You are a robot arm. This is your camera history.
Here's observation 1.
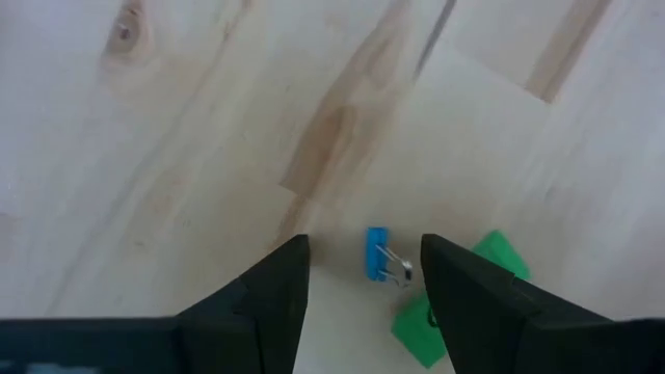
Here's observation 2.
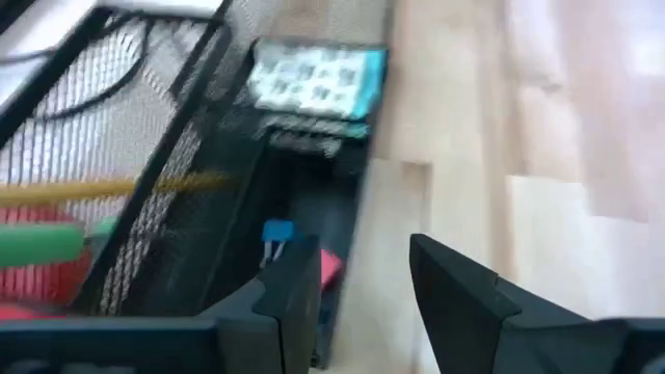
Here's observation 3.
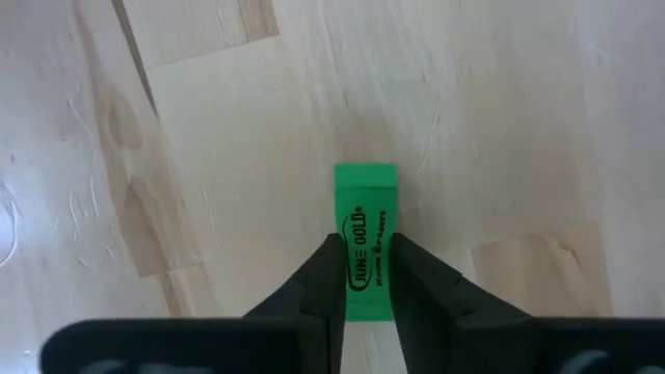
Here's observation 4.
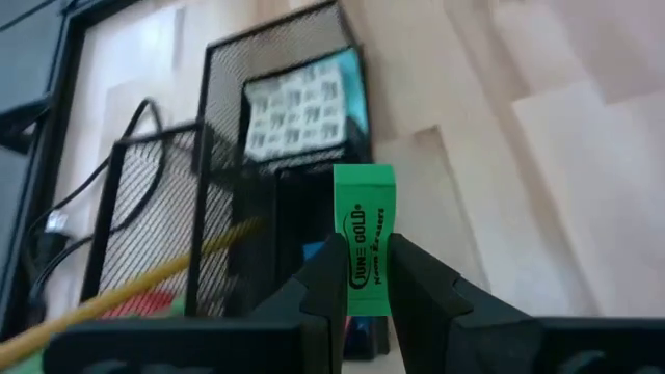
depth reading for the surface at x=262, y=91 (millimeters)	254
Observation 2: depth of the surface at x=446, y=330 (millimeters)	78
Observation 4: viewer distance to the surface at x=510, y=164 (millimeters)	185
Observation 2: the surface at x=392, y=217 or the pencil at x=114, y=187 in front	pencil at x=114, y=187
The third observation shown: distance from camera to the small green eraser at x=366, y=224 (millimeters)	92
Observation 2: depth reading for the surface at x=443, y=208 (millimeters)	180
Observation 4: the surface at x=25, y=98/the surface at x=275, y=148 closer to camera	surface at x=275, y=148
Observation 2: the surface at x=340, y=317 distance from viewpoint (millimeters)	156
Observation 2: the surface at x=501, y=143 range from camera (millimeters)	198
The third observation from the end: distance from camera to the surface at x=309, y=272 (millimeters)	81
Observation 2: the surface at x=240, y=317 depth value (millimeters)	58
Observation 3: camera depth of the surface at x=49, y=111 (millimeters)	93
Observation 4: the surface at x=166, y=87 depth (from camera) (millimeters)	316
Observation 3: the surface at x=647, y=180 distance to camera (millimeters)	95
